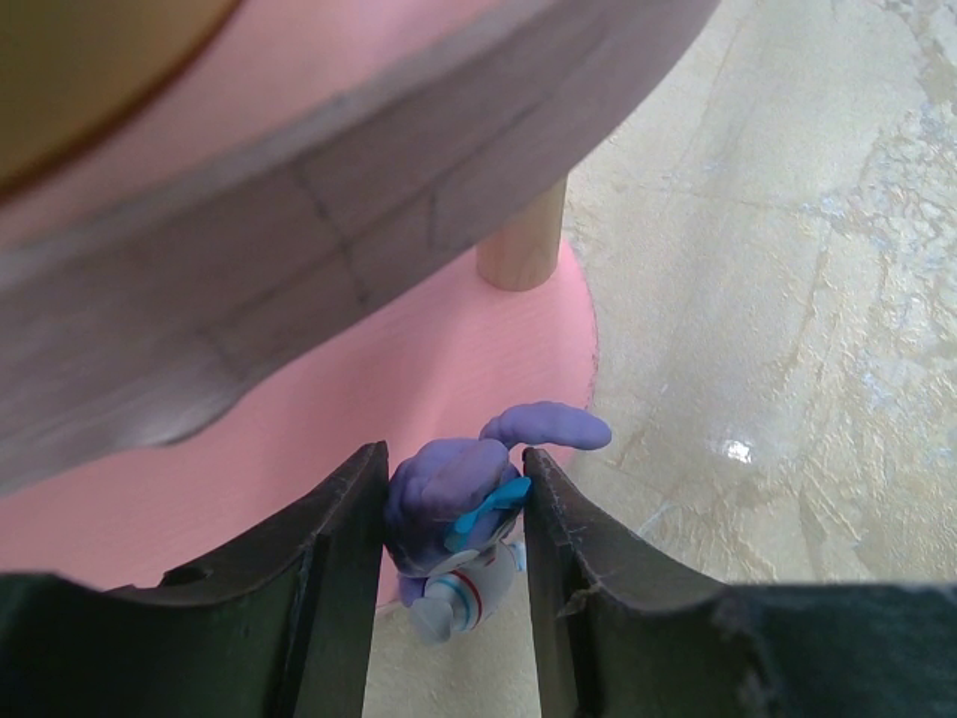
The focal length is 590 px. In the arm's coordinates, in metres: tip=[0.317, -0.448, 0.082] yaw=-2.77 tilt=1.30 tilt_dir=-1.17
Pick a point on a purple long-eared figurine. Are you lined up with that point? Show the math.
Purple long-eared figurine: at (450, 501)
Where the gripper would land if it went straight down: (455, 460)
Offset right in the image ≈ 0.001 m
Offset up in the image ≈ -0.016 m
Image right, in the arm's axes = (cos(yaw), sin(yaw)) = (cos(-2.77), sin(-2.77)) = (-0.932, -0.363)
Image up, in the arm's axes = (-sin(yaw), cos(yaw)) = (0.363, -0.932)
Move = offset right · image right + offset up · image up = 0.001 · (-0.932, -0.363) + (-0.016) · (0.363, -0.932) = (-0.007, 0.015) m
Goal = tip + move = (0.317, -0.448) + (-0.007, 0.015) = (0.310, -0.433) m
Length of the move = √((-0.007)² + 0.015²) = 0.017 m
Lined up (within 0.02 m)? 0.017 < 0.02, so yes
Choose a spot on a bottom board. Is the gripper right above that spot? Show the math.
Bottom board: at (271, 465)
Where the gripper would land if it went straight down: (455, 460)
Offset right in the image ≈ -0.065 m
Offset up in the image ≈ 0.009 m
Image right, in the arm's axes = (cos(yaw), sin(yaw)) = (cos(-2.77), sin(-2.77)) = (-0.932, -0.363)
Image up, in the arm's axes = (-sin(yaw), cos(yaw)) = (0.363, -0.932)
Move = offset right · image right + offset up · image up = -0.065 · (-0.932, -0.363) + 0.009 · (0.363, -0.932) = (0.064, 0.015) m
Goal = tip + move = (0.317, -0.448) + (0.064, 0.015) = (0.381, -0.433) m
Length of the move = √(0.064² + 0.015²) = 0.066 m
Lined up (within 0.02 m)? 0.066 ≥ 0.02, so no
